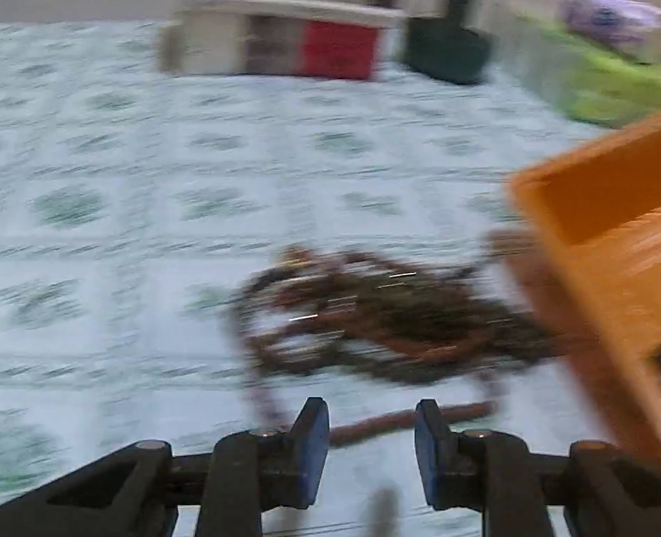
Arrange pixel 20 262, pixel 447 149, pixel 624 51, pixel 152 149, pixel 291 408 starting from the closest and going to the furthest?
pixel 291 408
pixel 20 262
pixel 152 149
pixel 447 149
pixel 624 51

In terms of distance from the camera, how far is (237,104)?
1.430 feet

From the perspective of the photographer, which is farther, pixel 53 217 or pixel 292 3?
pixel 292 3

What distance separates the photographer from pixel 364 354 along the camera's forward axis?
240mm

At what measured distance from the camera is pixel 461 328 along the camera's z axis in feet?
0.778

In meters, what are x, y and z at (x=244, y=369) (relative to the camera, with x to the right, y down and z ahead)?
(-0.038, 0.044, 0.222)

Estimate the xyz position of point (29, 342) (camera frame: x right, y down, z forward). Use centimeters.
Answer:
(-14.0, 3.3, 20.9)

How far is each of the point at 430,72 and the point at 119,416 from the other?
52.4cm

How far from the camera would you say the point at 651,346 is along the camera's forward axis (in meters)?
0.258

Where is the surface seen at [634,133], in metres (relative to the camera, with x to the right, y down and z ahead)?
(0.203, -0.094, 0.297)

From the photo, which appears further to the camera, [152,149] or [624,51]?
[624,51]

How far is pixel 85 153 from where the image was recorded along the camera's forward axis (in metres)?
0.339

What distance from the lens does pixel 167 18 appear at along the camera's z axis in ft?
2.090

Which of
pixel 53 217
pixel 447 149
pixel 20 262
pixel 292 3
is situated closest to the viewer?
pixel 20 262

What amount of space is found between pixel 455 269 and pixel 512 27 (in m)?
0.530

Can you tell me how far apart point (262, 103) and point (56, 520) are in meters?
0.425

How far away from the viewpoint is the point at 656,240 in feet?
1.006

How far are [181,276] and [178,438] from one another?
94 millimetres

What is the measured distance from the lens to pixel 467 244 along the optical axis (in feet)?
1.063

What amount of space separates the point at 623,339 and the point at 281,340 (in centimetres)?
16.2

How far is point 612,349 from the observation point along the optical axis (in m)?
0.217

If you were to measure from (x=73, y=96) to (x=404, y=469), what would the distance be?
0.415 metres

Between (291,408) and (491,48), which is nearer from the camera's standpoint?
(291,408)
